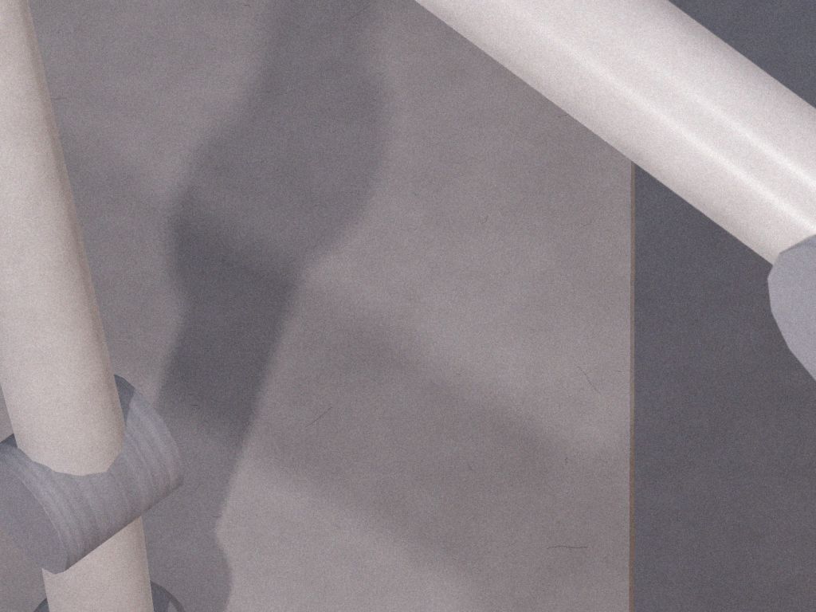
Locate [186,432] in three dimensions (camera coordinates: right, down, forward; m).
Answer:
(-0.100, 0.057, 1.305)

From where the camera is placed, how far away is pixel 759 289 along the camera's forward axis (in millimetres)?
2267

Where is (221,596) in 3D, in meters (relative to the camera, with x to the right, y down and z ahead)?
(-0.080, 0.125, 1.247)

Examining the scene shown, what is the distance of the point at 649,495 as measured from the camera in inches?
84.19

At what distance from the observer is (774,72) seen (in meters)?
2.423

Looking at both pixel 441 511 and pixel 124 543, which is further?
pixel 441 511

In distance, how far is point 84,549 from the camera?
1.088 metres

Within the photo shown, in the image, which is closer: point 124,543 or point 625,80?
point 625,80

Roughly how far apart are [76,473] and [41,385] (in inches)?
1.90

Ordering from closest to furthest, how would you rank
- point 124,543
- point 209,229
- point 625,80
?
point 625,80, point 124,543, point 209,229

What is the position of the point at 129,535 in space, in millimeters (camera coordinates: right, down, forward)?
(-107, 88, 1119)

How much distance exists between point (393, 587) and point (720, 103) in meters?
0.511

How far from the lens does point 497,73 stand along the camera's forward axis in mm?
1452

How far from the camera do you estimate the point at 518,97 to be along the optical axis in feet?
4.727

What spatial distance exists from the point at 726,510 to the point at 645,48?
4.519 feet

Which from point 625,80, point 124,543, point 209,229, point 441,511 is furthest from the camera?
point 209,229

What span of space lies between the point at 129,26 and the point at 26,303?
1.583 ft

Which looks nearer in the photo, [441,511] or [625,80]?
[625,80]

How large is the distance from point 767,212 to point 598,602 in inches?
19.24

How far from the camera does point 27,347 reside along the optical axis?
1030 mm

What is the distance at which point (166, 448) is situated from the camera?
1096mm

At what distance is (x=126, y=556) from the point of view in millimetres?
1125

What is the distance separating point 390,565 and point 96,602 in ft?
0.544
